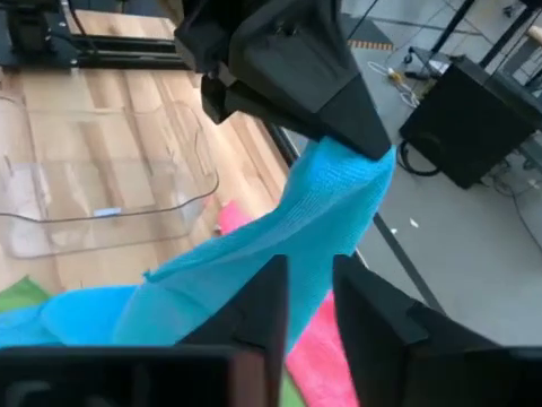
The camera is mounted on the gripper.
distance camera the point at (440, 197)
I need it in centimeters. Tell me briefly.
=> Around 231.8 centimeters.
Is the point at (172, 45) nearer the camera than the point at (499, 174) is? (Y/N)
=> Y
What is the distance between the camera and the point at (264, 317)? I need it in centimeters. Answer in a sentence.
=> The camera is 6.9 centimeters from the point at (264, 317).
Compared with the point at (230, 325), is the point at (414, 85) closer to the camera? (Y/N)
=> N
